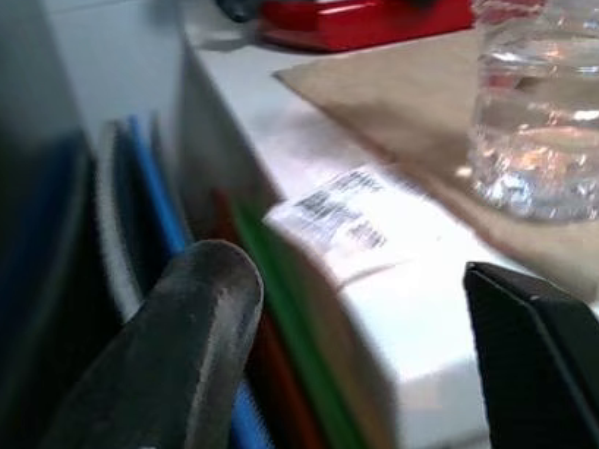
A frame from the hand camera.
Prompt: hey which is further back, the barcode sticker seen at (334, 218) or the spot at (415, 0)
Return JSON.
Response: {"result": "spot at (415, 0)"}

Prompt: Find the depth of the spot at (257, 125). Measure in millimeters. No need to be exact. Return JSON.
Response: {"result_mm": 376}

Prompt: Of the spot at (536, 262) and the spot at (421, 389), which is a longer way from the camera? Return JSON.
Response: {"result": "spot at (536, 262)"}

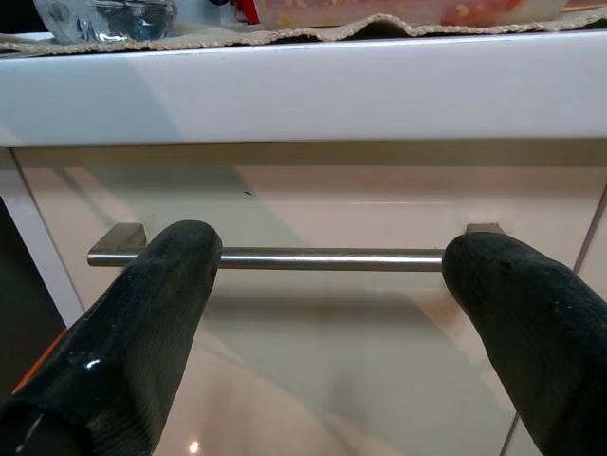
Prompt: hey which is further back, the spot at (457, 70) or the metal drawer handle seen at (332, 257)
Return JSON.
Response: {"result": "metal drawer handle seen at (332, 257)"}

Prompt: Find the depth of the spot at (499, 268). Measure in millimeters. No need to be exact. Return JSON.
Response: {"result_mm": 81}

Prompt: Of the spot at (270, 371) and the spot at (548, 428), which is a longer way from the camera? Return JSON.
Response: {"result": "spot at (270, 371)"}

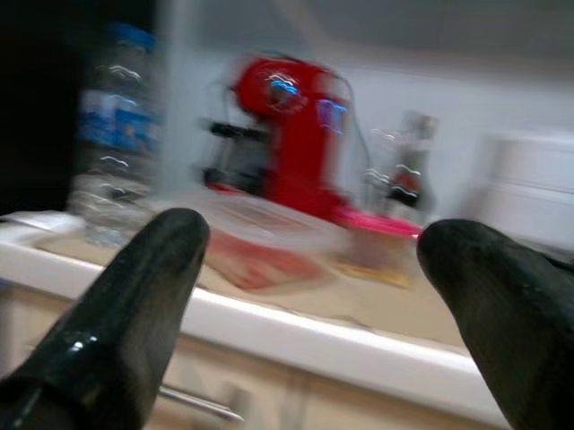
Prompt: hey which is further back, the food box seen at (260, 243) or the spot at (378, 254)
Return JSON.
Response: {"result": "spot at (378, 254)"}

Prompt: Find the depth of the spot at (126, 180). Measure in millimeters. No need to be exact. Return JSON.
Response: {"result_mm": 339}

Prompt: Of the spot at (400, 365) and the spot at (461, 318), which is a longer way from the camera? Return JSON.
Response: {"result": "spot at (400, 365)"}

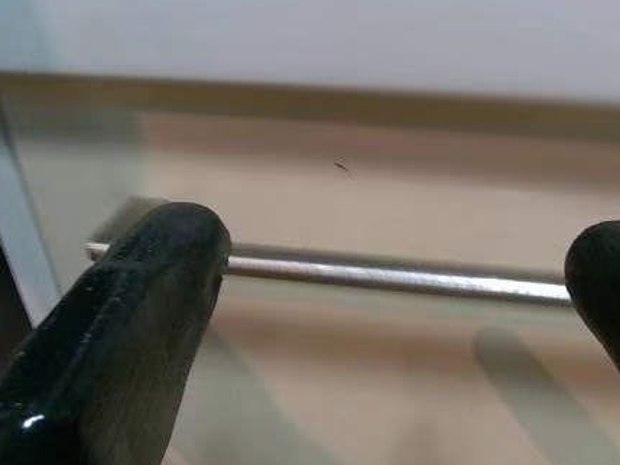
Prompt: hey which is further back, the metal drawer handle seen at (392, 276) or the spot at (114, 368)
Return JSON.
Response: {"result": "metal drawer handle seen at (392, 276)"}

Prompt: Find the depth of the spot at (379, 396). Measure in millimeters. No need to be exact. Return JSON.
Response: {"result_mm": 233}

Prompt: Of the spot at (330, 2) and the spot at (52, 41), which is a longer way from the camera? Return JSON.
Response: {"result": "spot at (52, 41)"}

